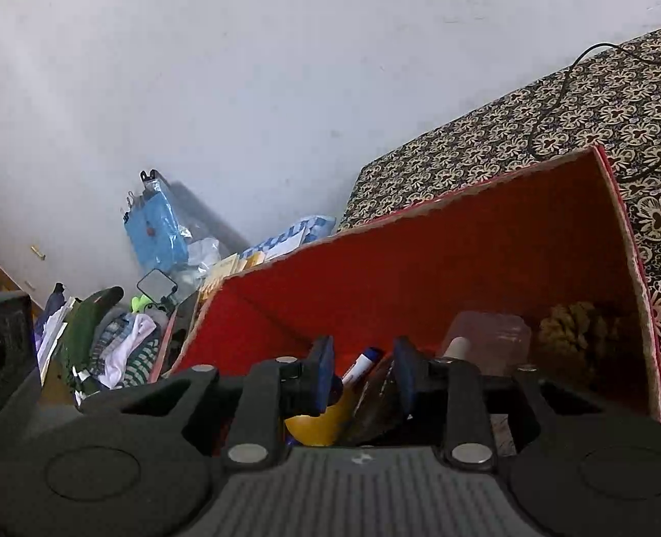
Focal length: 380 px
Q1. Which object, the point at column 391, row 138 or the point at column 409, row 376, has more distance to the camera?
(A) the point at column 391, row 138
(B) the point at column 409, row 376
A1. A

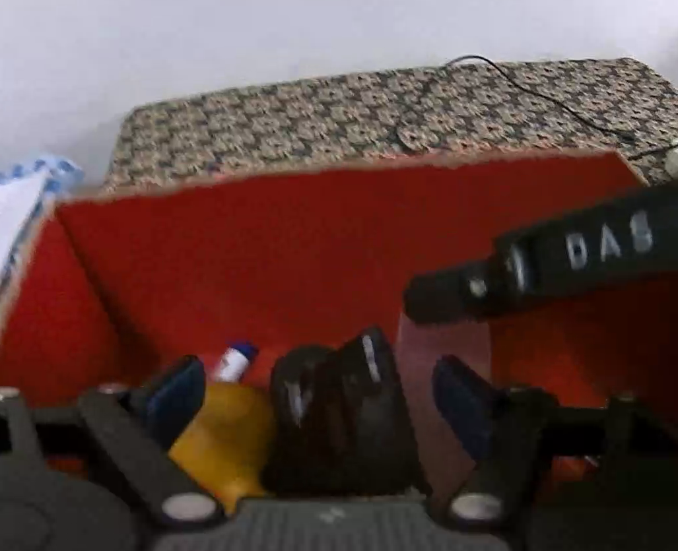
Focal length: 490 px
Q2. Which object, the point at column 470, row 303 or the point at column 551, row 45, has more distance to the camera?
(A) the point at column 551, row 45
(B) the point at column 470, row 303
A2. A

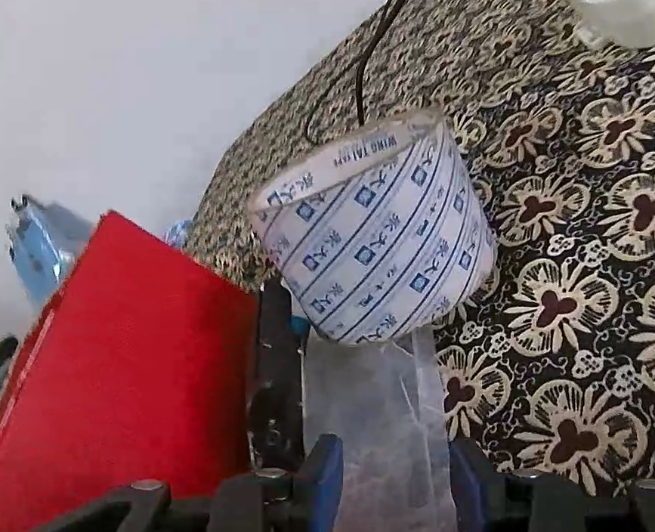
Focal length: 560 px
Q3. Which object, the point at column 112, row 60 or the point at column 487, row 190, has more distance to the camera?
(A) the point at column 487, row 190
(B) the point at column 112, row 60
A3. B

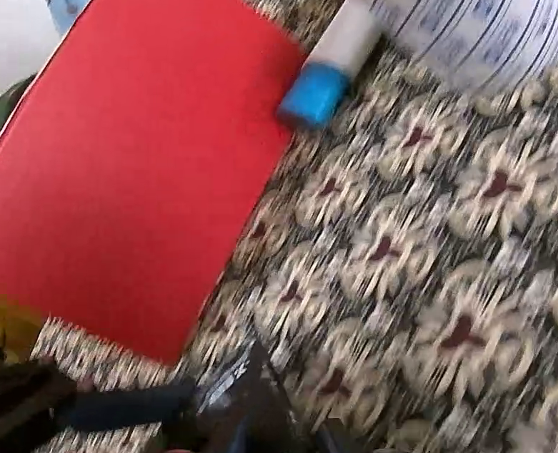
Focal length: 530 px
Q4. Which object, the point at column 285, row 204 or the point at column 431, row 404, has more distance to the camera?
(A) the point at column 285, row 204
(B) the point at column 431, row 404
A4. A

